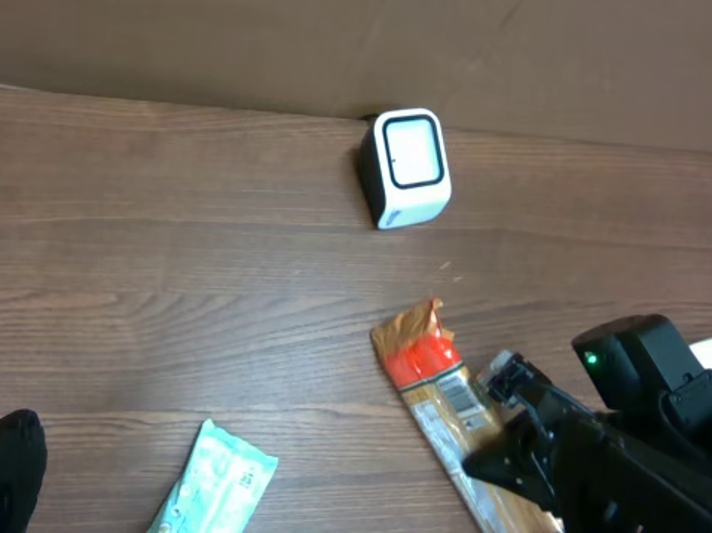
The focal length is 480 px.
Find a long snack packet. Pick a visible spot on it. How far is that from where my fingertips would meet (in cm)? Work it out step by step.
Where the fingertips would meet: pixel (288, 438), depth ~ 9.5 cm
Long snack packet: pixel (454, 409), depth ~ 51.4 cm
Ahead = object depth - fingertip depth = 51.4 - 9.5 = 41.9 cm
Right of the fingertips ~ 17.3 cm
Down from the fingertips ~ 11.7 cm
Straight-line distance = sqrt(ahead**2 + right**2 + down**2) = sqrt(41.9**2 + 17.3**2 + 11.7**2) = 46.8 cm
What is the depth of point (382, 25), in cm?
52.5
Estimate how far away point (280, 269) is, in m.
0.567
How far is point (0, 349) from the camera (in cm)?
47.7
